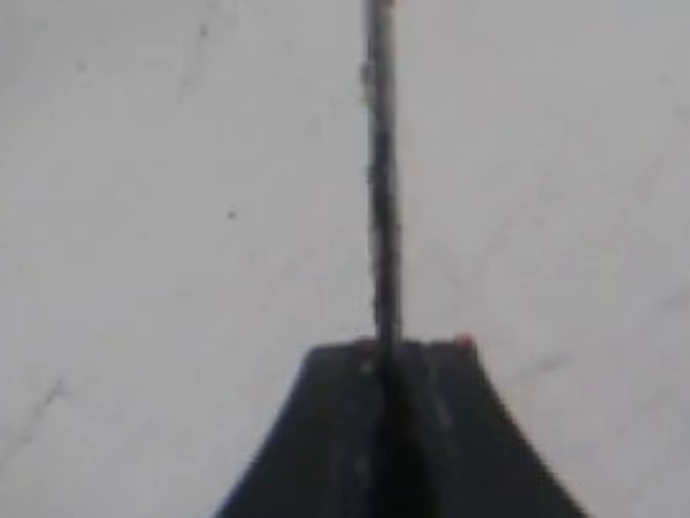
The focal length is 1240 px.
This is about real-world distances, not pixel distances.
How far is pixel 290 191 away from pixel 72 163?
3.5cm

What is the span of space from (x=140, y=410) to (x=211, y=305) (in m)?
0.02

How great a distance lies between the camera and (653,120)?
0.17 metres

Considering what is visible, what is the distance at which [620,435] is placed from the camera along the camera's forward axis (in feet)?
0.57

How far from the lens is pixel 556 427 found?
17.6 centimetres

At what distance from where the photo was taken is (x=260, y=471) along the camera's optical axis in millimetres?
94

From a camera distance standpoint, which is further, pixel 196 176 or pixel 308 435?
pixel 196 176

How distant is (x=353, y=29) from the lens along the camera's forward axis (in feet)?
0.59

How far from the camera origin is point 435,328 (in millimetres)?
179

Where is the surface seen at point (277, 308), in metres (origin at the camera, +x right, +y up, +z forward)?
(-0.010, -0.007, 0.185)

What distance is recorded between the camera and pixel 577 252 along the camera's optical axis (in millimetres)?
174

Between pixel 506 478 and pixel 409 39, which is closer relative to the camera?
pixel 506 478

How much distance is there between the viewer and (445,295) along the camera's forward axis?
0.587 ft

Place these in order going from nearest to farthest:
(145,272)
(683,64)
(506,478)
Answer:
(506,478) → (683,64) → (145,272)

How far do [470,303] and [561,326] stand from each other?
0.043 ft

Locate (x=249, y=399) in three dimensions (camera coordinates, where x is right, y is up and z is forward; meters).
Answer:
(-0.014, -0.020, 0.187)

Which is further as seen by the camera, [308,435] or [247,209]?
[247,209]

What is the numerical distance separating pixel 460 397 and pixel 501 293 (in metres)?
0.07

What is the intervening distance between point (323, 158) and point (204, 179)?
0.02m

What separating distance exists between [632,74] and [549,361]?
0.04m

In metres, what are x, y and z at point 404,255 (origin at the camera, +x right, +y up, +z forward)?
(0.009, 0.001, 0.180)

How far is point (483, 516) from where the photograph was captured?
0.09 metres

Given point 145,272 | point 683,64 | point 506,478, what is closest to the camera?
point 506,478
